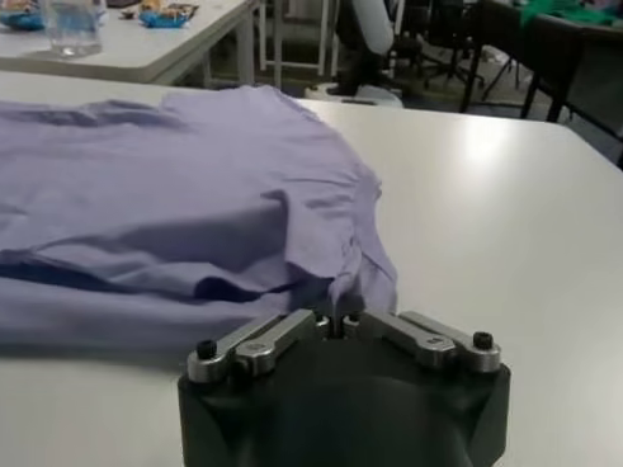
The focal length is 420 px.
1. Find the distance between the spot at (320, 66) and the camera.
(A) 142.4 inches
(B) 275.8 inches
A
2. Is the spot at (583, 57) nearer to the point the photo was taken from than the spot at (187, 133)?
(A) Yes
(B) No
B
3. From the camera, how far is the spot at (452, 281)?
(A) 41.3 inches
(B) 16.6 inches
(C) 26.2 inches
(D) 10.5 inches
D
